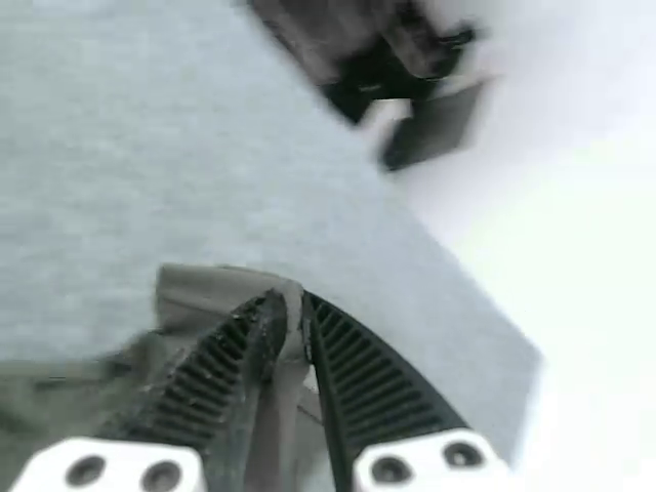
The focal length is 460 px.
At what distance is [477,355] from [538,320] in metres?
0.160

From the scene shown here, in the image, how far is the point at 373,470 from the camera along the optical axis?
0.075m

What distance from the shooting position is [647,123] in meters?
0.675

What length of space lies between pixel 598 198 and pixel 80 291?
2.168 feet

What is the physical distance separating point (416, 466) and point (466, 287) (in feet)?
1.535

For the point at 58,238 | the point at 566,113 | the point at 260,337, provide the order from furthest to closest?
1. the point at 566,113
2. the point at 58,238
3. the point at 260,337

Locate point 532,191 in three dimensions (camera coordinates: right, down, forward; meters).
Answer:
(0.340, -0.079, 0.756)

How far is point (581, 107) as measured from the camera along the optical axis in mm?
791

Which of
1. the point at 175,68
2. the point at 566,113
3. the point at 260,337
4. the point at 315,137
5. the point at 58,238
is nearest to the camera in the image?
the point at 260,337

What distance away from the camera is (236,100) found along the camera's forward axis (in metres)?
0.397

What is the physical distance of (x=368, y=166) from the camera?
0.468 meters

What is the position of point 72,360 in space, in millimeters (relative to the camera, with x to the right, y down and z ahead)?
(-157, 76, 295)

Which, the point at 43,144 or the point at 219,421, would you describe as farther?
the point at 43,144

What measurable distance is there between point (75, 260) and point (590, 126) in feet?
2.517

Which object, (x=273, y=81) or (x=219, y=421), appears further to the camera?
(x=273, y=81)

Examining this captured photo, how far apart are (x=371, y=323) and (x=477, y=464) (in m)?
0.363

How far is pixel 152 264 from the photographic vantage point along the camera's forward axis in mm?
334

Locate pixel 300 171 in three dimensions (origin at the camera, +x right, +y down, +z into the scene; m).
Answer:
(-0.019, -0.062, 0.420)

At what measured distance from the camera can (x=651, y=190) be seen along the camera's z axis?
61.0cm

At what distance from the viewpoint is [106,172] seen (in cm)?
32.7

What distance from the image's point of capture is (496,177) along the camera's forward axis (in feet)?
2.745

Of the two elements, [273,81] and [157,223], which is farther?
[273,81]
